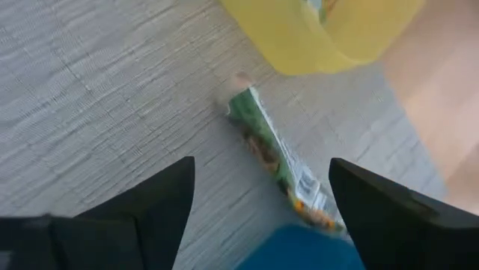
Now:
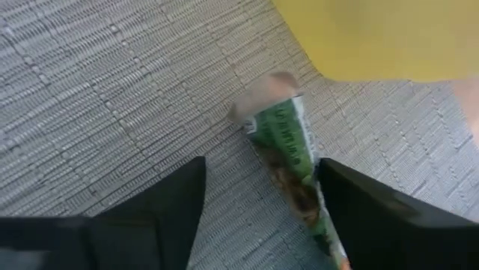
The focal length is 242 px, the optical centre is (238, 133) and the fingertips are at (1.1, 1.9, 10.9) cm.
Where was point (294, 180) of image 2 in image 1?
[258, 141]
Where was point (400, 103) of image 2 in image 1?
[343, 88]
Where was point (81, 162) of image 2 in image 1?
[113, 140]
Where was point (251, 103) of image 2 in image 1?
[226, 94]
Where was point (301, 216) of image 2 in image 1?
[266, 167]
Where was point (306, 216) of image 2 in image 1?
[270, 166]
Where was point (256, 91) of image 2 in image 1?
[229, 85]
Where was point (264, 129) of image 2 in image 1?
[235, 110]
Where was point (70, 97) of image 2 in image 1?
[104, 98]
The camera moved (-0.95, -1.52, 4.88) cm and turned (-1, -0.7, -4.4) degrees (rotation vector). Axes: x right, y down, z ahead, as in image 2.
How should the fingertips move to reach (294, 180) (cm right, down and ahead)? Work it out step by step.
In image 1: (258, 141)
Lens distortion: small
With the camera's turn undone = (258, 141) rotated by (1, 0.7, 4.4) degrees = (260, 138)
Parallax in y = 138 - 180 = -42 px
Pixels from centre = 138 - 133 = 5 px
Depth = (focal length × move down - pixels from centre × move ahead) / parallax = (242 × (-1.52) - 5 × 4.88) / (-42) = (-367.84 - 24.4) / (-42) = -392.24 / (-42) = 9.3 cm
Right of the camera = (x - centre x) × depth / focal length = (294 - 238) × 9.3 / 242 = 2.2 cm
Down from the camera = (y - centre y) × depth / focal length = (180 - 133) × 9.3 / 242 = 1.8 cm
From the fingertips = (right, down, depth) - fingertips = (2.2, 1.8, 9.3) - (1.1, 1.9, 10.9) = (1.1, -0.1, -1.6) cm
Between the fingers? yes
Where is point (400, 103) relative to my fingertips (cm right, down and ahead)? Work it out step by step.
In image 1: (343, 88)
Lens distortion: small
With the camera's turn undone = (343, 88) rotated by (1, 0.7, 4.4) degrees = (350, 92)
Parallax in x = 350 - 400 = -50 px
Pixels from centre = 350 - 238 = 112 px
Depth = (focal length × move right - pixels from centre × move ahead) / parallax = (242 × (-0.95) - 112 × 4.88) / (-50) = (-229.9 - 546.56) / (-50) = -776.46 / (-50) = 15.5 cm
Right of the camera = (x - centre x) × depth / focal length = (400 - 238) × 15.5 / 242 = 10.4 cm
Down from the camera = (y - centre y) × depth / focal length = (103 - 133) × 15.5 / 242 = -1.9 cm
From the fingertips = (right, down, depth) - fingertips = (10.4, -1.9, 15.5) - (1.1, 1.9, 10.9) = (9.3, -3.8, 4.6) cm
Between the fingers? no
